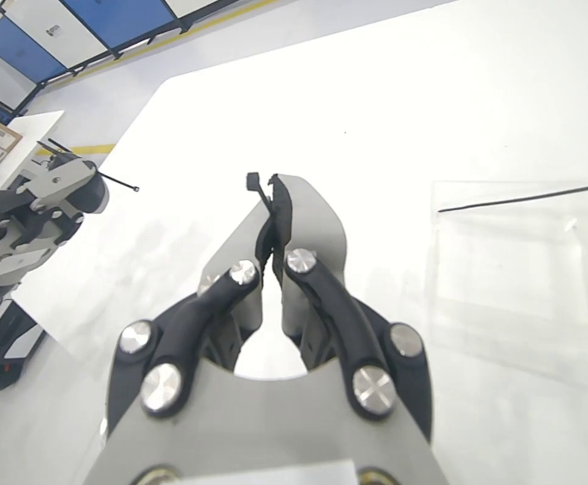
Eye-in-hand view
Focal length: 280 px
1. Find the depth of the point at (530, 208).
21.5 cm
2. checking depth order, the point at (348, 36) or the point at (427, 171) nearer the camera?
The point at (427, 171)
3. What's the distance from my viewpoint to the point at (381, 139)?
30.1 cm
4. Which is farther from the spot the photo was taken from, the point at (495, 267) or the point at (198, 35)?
The point at (198, 35)
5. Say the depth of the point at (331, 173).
31.6 cm
